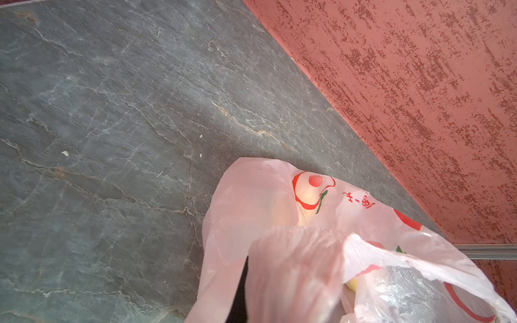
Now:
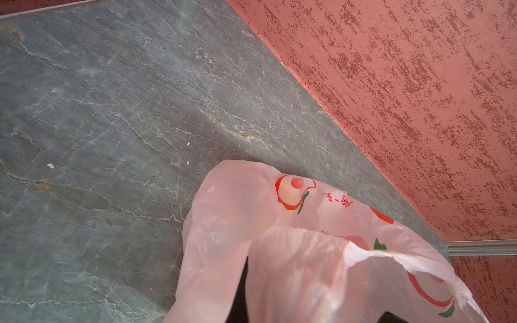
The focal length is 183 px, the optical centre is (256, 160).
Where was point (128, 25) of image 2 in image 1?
[142, 15]
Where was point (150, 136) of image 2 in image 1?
[164, 127]
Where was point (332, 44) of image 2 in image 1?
[345, 39]
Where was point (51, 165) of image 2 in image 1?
[66, 153]
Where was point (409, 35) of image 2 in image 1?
[427, 30]
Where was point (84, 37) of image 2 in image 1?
[98, 25]
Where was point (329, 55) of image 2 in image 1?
[341, 51]
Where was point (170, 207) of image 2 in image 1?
[183, 199]
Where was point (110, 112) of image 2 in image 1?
[124, 101]
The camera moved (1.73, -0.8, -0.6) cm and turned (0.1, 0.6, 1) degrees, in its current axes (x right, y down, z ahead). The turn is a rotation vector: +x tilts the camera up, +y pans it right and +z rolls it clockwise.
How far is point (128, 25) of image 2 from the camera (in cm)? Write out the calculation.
Match in image 1: (142, 15)
Lens distortion: small, but non-square pixels can throw off triangulation
Depth by eye: about 29.4 cm
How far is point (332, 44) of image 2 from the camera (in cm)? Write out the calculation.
Match in image 1: (345, 39)
Lens distortion: small, but non-square pixels can throw off triangulation
Depth by eye: about 44.9 cm
